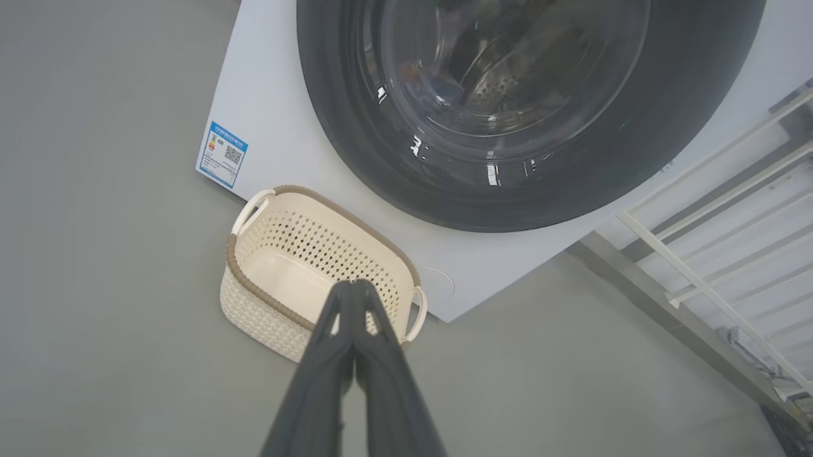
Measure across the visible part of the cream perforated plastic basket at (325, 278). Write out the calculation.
Actual span ≈ 23.7 cm
Endpoints: (279, 353), (361, 221)
Apparent span = √((361 − 279)² + (353 − 221)²) = 155 px
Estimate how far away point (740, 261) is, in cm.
132.9
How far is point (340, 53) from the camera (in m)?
0.409
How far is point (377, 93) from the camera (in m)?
0.450
